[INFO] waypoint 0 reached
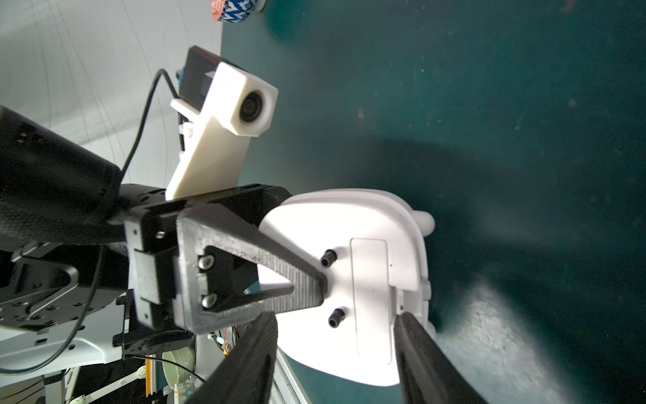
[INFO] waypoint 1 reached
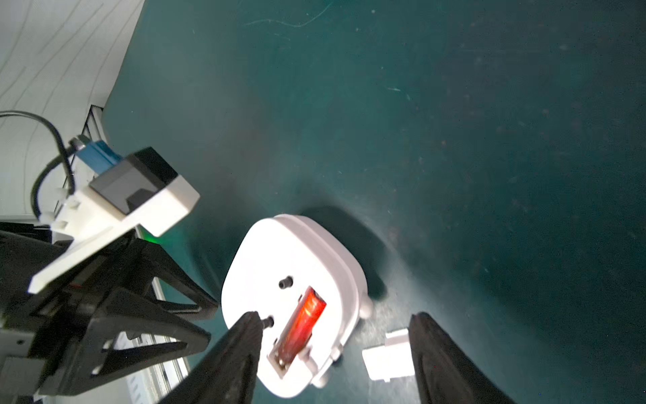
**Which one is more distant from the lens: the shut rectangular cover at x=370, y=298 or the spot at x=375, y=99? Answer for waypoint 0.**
The spot at x=375, y=99, it's more distant.

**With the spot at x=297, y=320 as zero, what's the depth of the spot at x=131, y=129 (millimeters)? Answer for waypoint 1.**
Around 225 mm deeper.

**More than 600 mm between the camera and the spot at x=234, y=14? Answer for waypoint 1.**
no

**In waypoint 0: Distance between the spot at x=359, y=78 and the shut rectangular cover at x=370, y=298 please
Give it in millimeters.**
Roughly 154 mm.

